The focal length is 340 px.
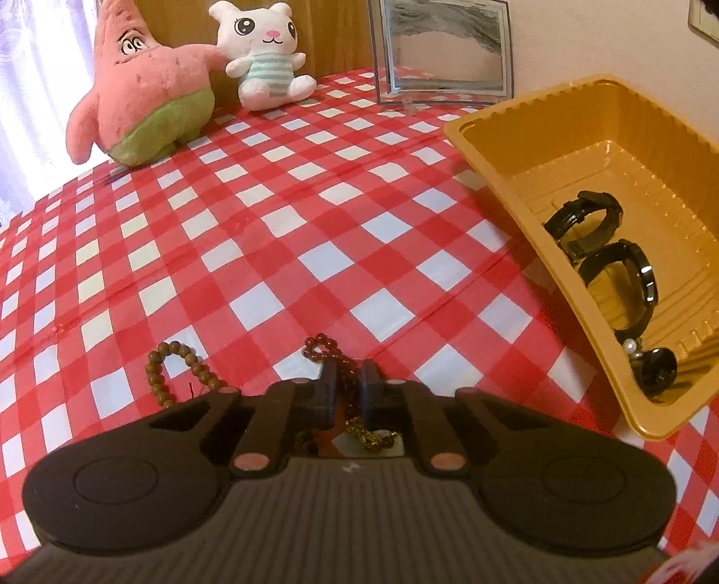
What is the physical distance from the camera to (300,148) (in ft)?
1.075

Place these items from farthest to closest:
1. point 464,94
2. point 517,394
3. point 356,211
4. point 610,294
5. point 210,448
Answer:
point 464,94 > point 356,211 > point 610,294 > point 517,394 > point 210,448

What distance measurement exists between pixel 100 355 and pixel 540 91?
0.397m

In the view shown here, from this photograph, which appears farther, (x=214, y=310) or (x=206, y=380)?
(x=214, y=310)

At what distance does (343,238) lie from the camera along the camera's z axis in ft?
0.759

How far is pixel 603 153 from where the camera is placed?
0.777 feet

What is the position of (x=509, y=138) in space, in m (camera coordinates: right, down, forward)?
(0.137, -0.124, 0.244)

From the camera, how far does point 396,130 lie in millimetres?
349

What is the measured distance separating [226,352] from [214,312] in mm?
31

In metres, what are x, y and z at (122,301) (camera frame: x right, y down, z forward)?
(-0.162, 0.012, 0.200)

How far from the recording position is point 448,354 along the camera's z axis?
6.66 inches

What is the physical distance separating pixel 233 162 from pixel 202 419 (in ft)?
1.004

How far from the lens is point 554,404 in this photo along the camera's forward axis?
0.469 feet

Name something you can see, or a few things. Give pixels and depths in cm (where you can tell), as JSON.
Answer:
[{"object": "white pearl bead", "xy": [630, 346]}, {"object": "ribbed orange plastic tray", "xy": [508, 189], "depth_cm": 18.7}, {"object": "brown wooden-bead bracelet", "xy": [180, 364]}, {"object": "glossy black bangle", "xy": [638, 274]}, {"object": "black strap wristwatch", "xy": [589, 216]}, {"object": "red-and-white checked counter", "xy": [288, 252], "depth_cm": 22.4}]

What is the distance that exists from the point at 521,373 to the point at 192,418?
0.515ft

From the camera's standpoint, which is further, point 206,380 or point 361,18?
point 361,18

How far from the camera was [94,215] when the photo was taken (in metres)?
0.275

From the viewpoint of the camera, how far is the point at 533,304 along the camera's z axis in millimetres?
187
